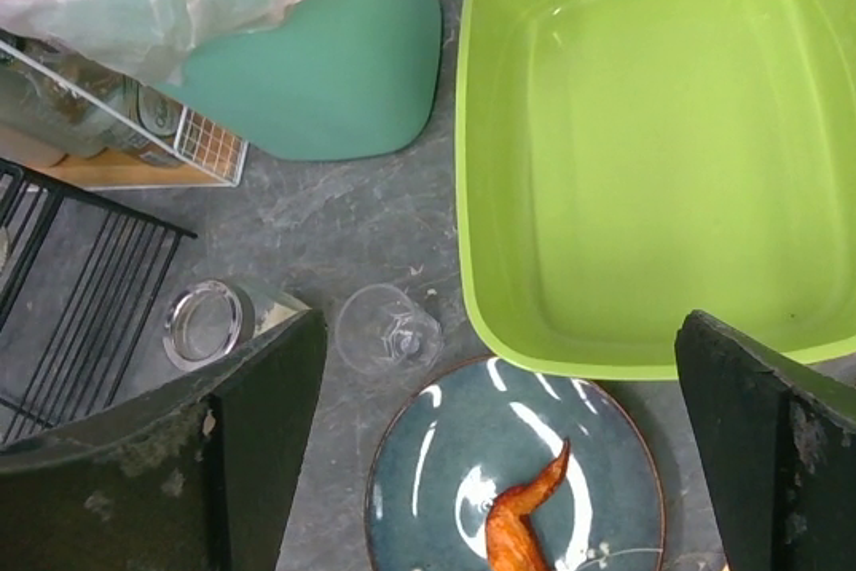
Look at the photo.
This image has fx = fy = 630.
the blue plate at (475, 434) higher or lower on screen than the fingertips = lower
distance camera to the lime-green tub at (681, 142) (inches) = 19.1
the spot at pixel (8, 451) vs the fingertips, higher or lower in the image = lower
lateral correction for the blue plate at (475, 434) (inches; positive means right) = -0.8
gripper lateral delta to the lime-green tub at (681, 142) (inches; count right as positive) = 5.6
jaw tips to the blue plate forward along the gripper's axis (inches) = 4.2
